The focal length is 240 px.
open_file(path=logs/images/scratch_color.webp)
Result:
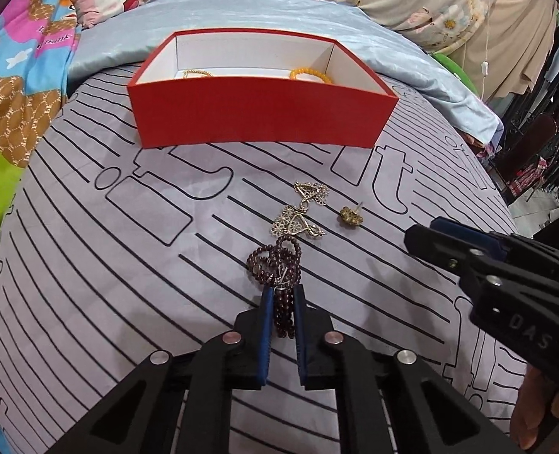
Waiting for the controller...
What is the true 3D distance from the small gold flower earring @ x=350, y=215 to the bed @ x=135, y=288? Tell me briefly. Somewhere around 15.8 centimeters.
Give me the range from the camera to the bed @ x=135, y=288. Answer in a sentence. That's 12.5 centimeters.
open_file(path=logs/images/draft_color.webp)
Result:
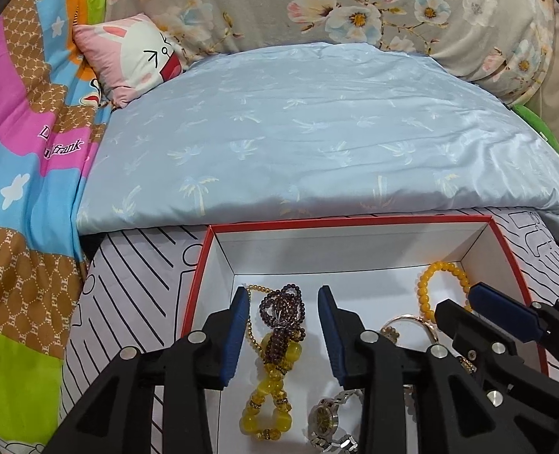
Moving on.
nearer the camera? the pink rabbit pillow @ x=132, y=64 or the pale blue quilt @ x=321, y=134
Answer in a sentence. The pale blue quilt is closer to the camera.
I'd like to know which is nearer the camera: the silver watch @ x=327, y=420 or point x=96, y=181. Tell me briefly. the silver watch @ x=327, y=420
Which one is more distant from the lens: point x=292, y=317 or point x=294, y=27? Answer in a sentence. Point x=294, y=27 is farther.
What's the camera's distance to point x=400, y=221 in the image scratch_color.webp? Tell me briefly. Somewhere near 18.6 centimeters.
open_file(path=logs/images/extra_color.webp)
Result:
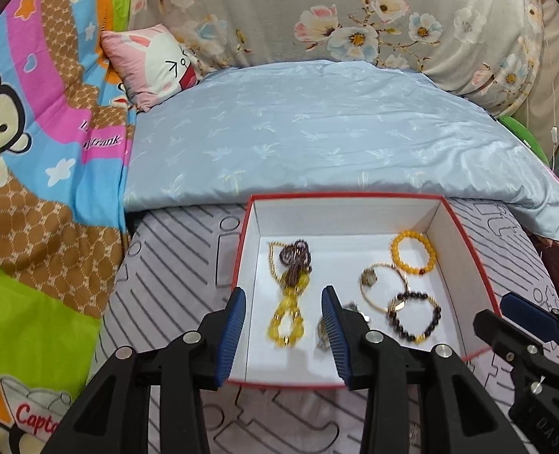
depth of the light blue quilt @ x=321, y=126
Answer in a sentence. I'd say 41.9 centimeters.
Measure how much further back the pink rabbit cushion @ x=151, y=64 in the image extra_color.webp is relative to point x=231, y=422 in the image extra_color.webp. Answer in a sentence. My estimate is 40.1 centimeters.
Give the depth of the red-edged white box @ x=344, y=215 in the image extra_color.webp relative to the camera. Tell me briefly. Looks like 26.1 centimeters.
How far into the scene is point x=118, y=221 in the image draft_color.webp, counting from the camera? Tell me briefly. Depth: 21.9 centimeters.
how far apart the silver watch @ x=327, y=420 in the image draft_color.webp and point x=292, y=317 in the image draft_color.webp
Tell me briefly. Roughly 7.9 centimeters.
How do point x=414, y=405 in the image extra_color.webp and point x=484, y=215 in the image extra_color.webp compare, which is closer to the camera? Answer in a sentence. The closer one is point x=414, y=405 in the image extra_color.webp.
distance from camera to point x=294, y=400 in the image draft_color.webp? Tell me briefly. 13.0 centimeters or so.
